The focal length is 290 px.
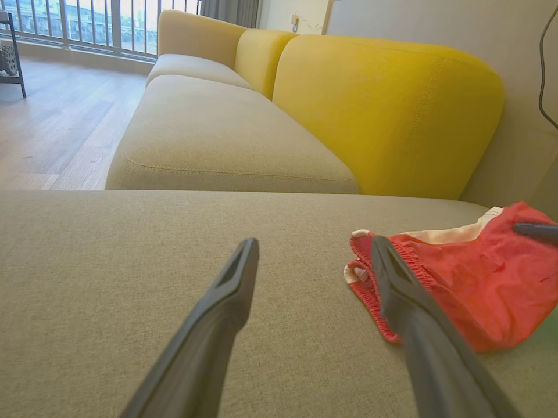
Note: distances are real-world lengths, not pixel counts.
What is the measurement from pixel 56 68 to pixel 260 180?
3173mm

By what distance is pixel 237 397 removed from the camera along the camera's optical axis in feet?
0.58

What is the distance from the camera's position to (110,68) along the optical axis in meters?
3.28

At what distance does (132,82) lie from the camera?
9.533ft

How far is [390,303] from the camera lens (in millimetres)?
77

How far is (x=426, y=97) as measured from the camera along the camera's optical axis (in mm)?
620

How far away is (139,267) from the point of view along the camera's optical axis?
0.26 meters

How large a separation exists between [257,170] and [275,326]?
0.45 meters

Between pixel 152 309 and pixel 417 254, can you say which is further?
pixel 417 254

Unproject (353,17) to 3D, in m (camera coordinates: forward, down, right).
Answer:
(1.438, -0.982, 0.379)

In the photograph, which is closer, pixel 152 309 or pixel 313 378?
pixel 313 378

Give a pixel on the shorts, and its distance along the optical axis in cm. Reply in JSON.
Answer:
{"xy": [464, 279], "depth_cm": 28.7}

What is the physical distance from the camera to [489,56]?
0.73m

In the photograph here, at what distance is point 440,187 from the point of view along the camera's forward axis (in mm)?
744

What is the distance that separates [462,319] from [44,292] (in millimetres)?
344

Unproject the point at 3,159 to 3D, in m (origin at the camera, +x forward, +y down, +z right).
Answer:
(1.181, -0.192, -1.062)

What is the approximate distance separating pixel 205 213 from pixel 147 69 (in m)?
3.62

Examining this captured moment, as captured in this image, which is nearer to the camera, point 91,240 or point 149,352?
point 149,352
